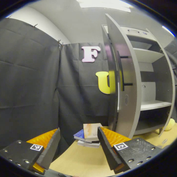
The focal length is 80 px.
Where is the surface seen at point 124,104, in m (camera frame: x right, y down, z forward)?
(0.164, 0.080, 0.316)

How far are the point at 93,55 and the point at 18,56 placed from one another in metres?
0.983

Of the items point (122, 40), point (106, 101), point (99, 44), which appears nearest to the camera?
point (122, 40)

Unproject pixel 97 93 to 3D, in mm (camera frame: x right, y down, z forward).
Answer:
(116, 74, 973)

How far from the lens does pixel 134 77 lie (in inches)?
7.78

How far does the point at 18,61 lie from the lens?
46.1 cm

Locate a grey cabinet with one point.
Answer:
[155, 73]

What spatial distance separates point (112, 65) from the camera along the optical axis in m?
0.502

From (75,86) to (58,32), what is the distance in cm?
235.2

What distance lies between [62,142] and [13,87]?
3.749 ft

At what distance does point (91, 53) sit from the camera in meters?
1.101

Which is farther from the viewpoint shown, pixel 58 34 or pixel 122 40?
pixel 58 34

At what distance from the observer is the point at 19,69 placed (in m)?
0.483

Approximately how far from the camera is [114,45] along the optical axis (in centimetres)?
39.5

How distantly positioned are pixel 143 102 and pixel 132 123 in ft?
2.219

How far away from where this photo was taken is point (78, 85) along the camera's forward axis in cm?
100.2

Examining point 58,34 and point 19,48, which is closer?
point 19,48

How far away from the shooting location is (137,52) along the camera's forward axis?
19.24 inches
